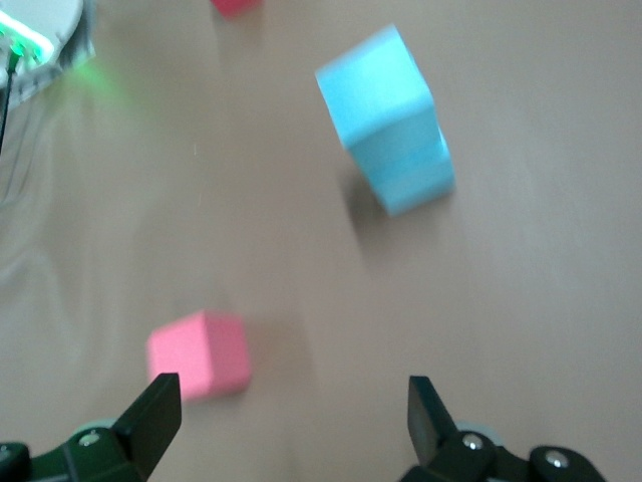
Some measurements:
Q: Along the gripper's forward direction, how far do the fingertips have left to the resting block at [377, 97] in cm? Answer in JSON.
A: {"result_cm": 9.5}
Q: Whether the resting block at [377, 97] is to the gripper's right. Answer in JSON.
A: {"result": true}
